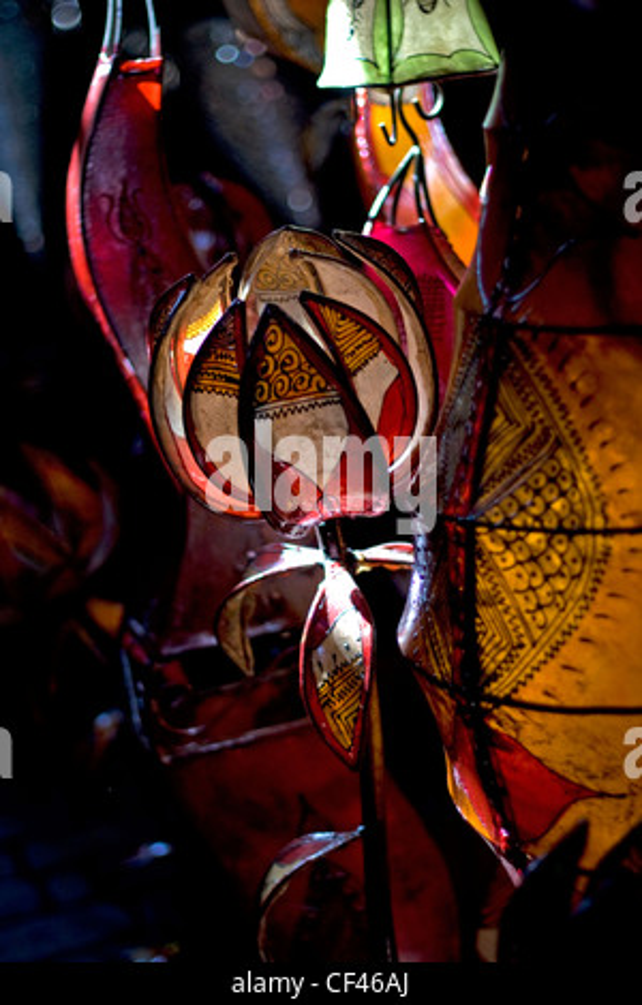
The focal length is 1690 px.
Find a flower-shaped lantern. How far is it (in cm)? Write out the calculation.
Pixel: (300, 433)
Endpoints: (279, 232), (352, 766)
Size in pixels = √((352 - 279)² + (766 - 232)²) = 539 px
Physical size ≈ 33.7 cm
Depth = focal length · physical size / size in pixels = 1690 · 33.7 / 539 = 105.7 cm
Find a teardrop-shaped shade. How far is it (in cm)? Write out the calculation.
Pixel: (123, 210)
Endpoints: (114, 56), (144, 415)
Size in pixels = √((144 - 114)² + (415 - 56)²) = 360 px
Physical size ≈ 31.8 cm
Depth = focal length · physical size / size in pixels = 1690 · 31.8 / 360 = 149.3 cm
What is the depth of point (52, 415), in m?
1.864
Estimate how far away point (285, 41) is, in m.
1.592
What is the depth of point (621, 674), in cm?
100.4
